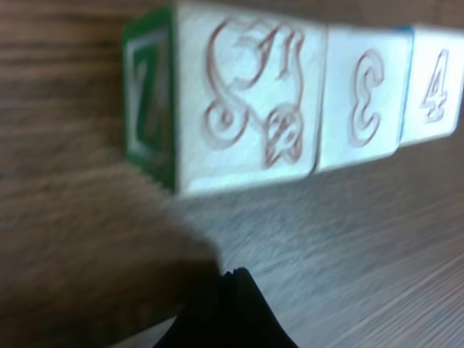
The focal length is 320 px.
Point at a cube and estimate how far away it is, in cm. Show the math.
Pixel: (441, 45)
Endpoints: (434, 138), (438, 28)
Span in the image = sqrt((438 - 434)^2 + (138 - 28)^2) = 110 px
True span ≈ 2.9 cm
Distance from the camera = focal length * true span / span in the image = 320 * 2.9 / 110 = 8.4 cm
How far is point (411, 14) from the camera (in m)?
0.121
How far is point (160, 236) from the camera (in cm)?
8.4
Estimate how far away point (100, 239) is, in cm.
7.6
